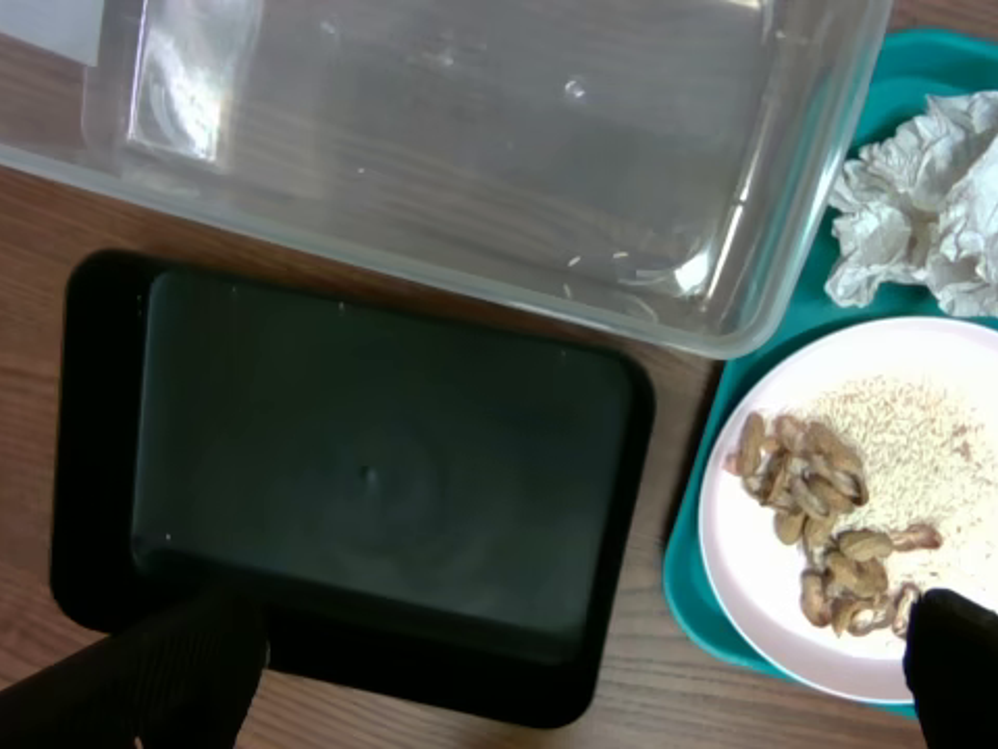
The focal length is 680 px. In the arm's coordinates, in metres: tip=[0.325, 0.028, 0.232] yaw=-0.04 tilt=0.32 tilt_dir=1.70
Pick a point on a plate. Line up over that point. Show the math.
Plate: at (944, 352)
Going straight down, the gripper lands at: (614, 380)
Error right in the picture ≈ 0.150 m
Error up in the picture ≈ 0.018 m
Picture right, in the arm's axes = (cos(yaw), sin(yaw)) = (cos(-0.04), sin(-0.04)) = (0.999, -0.040)
Picture up, in the arm's axes = (-sin(yaw), cos(yaw)) = (0.040, 0.999)
Move = error right × picture right + error up × picture up = 0.150 × (0.999, -0.040) + 0.018 × (0.040, 0.999) = (0.151, 0.012) m
New position = tip + move = (0.325, 0.028) + (0.151, 0.012) = (0.476, 0.040) m
Distance to move = √(0.151² + 0.012²) = 0.151 m
Lined up before moving (within 0.02 m)? 0.151 ≥ 0.02, so no
